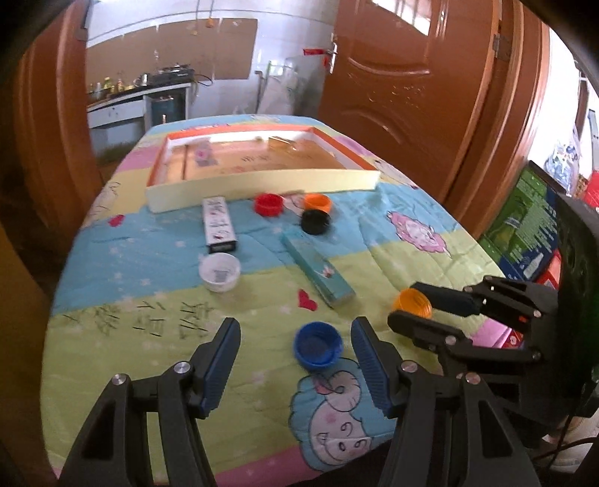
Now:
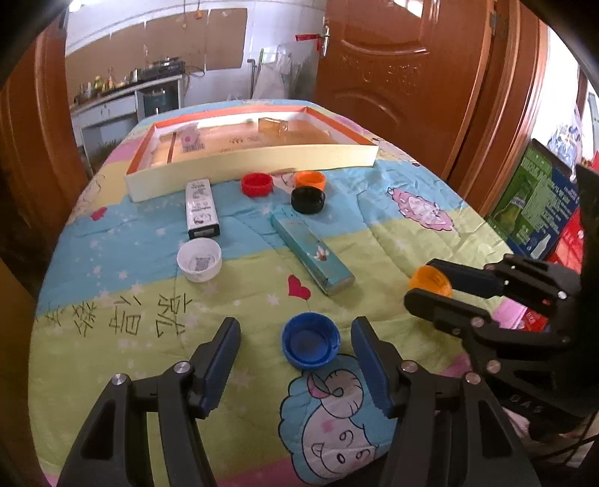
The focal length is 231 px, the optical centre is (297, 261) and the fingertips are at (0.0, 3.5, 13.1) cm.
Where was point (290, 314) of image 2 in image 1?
[300, 323]
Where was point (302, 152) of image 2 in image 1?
[310, 175]
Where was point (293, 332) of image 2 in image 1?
[303, 338]
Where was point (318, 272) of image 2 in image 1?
[324, 287]
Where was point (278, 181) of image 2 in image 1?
[288, 202]
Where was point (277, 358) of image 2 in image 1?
[289, 360]
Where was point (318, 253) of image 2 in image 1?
[324, 271]
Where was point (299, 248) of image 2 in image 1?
[308, 266]
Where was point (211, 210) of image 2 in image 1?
[228, 227]
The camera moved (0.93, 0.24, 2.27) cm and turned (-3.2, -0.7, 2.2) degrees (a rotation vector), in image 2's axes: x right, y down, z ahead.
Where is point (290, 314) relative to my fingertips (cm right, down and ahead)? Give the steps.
Same point in image 1: (300, 323)
Lens distortion: small
With the camera's turn undone = (300, 323) rotated by (3.2, 0.7, -2.2) degrees = (305, 309)
Shift in x = 305 − 290 = 15 px
Pixels from centre = 305 − 297 = 8 px
Depth = (focal length × move right − pixels from centre × move ahead) ÷ shift = (231 × 0.93 − 8 × 2.27) ÷ 15 = (214.83 − 18.16) ÷ 15 = 196.67 ÷ 15 = 13.1 cm
Right of the camera = (x − centre x) × depth ÷ focal length = (290 − 297) × 13.1 ÷ 231 = -0.4 cm
Down from the camera = (y − centre y) × depth ÷ focal length = (314 − 261) × 13.1 ÷ 231 = 3.0 cm
Offset = (right, down, depth) − fingertips = (-0.4, 3.0, 13.1) − (0.0, 3.5, 13.1) = (-0.4, -0.5, 0.0) cm
Would the fingertips close on that exact spot? yes
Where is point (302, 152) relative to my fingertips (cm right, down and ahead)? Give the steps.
Same point in image 1: (310, 175)
Lens distortion: small
With the camera's turn undone = (310, 175) rotated by (3.2, 0.7, -2.2) degrees = (310, 159)
Shift in x = 310 − 302 = 8 px, too small to triangulate
Estimated depth ≈ 22.9 cm
Right of the camera ≈ 0.6 cm
Down from the camera ≈ -11.9 cm
Offset = (right, down, depth) − fingertips = (0.6, -11.9, 22.9) − (0.0, 3.5, 13.1) = (0.6, -15.4, 9.8) cm
Would the fingertips close on that exact spot? no
